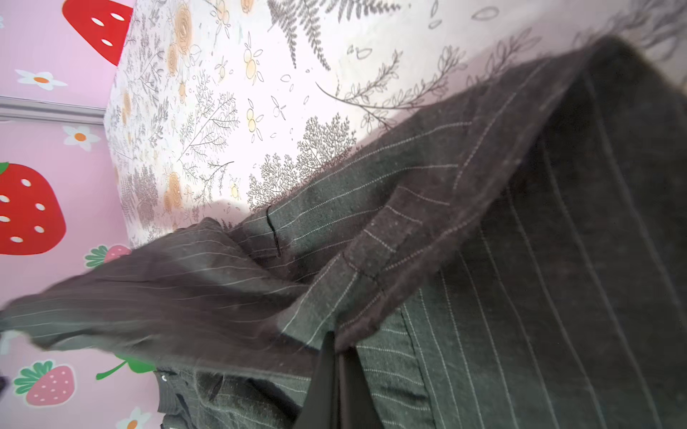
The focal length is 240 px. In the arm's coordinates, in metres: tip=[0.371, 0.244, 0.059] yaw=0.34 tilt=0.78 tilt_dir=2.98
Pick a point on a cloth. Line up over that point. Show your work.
Cloth: at (502, 297)
Spot straight below the gripper: (384, 307)
Offset right in the image ~ 0.049 m
Offset up in the image ~ 0.021 m
Image right, in the arm's axes = (cos(yaw), sin(yaw)) = (cos(0.34), sin(0.34)) = (0.943, 0.333)
Image up, in the arm's axes = (-sin(yaw), cos(yaw)) = (-0.333, 0.943)
Move = offset right * image right + offset up * image up = 0.049 * (0.943, 0.333) + 0.021 * (-0.333, 0.943) = (0.039, 0.036) m
Target = tip + move = (0.371, 0.244) + (0.039, 0.036) = (0.410, 0.280) m
Length of the move = sqrt(0.039**2 + 0.036**2) = 0.053 m
Lined up to begin with (within 0.02 m)? 0.053 >= 0.02, so no
